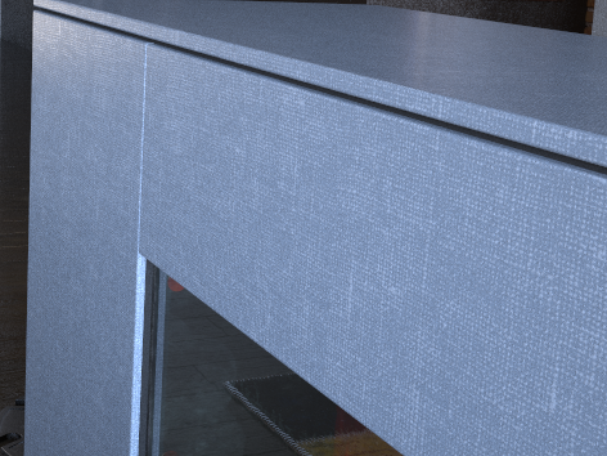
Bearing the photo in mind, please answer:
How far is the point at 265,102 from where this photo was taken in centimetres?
102

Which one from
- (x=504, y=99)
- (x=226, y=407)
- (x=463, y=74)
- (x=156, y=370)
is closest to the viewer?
(x=504, y=99)

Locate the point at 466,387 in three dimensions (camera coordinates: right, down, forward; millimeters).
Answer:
(109, 107, 784)

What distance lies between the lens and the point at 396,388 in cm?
86

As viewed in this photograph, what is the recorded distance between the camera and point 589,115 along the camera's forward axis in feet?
2.41

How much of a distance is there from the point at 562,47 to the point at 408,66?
38cm

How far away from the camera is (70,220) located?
61.8 inches

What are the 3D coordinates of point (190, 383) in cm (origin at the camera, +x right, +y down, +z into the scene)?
(-12, 17, 126)

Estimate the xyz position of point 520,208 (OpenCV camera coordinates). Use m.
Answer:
(0.14, -0.01, 0.72)

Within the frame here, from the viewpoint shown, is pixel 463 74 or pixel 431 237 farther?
pixel 463 74

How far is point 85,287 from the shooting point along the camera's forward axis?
1523 mm

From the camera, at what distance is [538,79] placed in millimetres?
931

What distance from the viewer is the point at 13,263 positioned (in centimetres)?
322

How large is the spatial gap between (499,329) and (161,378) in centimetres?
67

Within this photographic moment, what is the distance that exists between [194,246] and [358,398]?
0.33m

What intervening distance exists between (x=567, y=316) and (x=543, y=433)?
0.08 m

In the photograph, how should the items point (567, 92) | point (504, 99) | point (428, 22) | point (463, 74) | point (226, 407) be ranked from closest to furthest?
point (504, 99) → point (567, 92) → point (463, 74) → point (226, 407) → point (428, 22)

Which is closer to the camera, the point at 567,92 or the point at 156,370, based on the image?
the point at 567,92

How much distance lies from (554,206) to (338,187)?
10.1 inches

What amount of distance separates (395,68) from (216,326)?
38 cm

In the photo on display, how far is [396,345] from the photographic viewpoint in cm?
86

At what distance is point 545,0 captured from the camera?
15.6 ft

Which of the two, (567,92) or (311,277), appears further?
(311,277)
